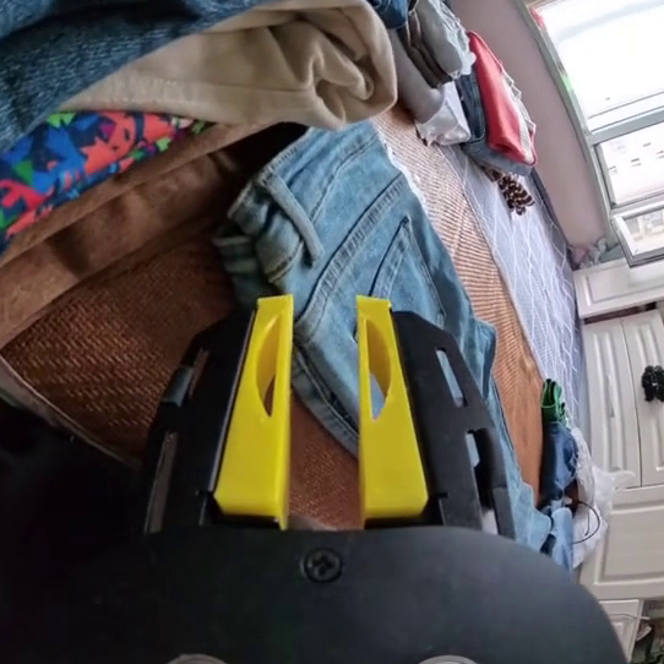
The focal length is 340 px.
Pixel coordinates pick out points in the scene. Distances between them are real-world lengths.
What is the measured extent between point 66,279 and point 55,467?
164 mm

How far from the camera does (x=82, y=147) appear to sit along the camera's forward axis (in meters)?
0.13

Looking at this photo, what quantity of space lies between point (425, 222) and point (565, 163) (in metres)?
3.57

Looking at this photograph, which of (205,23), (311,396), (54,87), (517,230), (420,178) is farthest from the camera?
(517,230)

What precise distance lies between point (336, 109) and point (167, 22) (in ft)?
0.67

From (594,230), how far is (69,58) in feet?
15.10

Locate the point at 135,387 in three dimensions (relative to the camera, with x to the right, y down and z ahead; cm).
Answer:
(-17.6, 5.3, 27.9)

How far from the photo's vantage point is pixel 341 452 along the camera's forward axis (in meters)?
0.48

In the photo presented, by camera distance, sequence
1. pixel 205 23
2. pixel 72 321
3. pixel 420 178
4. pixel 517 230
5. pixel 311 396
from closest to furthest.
pixel 205 23
pixel 72 321
pixel 311 396
pixel 420 178
pixel 517 230

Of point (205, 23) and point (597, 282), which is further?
point (597, 282)

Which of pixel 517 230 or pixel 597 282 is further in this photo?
pixel 597 282

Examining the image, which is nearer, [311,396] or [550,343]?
[311,396]

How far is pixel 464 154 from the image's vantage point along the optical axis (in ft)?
3.81

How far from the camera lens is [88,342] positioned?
0.828ft

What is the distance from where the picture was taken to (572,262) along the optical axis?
3.42 meters

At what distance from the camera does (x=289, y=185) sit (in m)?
0.33

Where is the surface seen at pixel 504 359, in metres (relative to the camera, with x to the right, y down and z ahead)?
(0.593, 0.103, 1.108)

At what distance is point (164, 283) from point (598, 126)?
4.40 meters

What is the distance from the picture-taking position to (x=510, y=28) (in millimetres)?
2062

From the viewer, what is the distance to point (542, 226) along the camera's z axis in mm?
2712

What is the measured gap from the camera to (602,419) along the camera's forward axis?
2339mm

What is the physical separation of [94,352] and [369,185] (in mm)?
412

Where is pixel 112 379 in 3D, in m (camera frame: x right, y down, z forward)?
(-0.192, 0.045, 0.266)
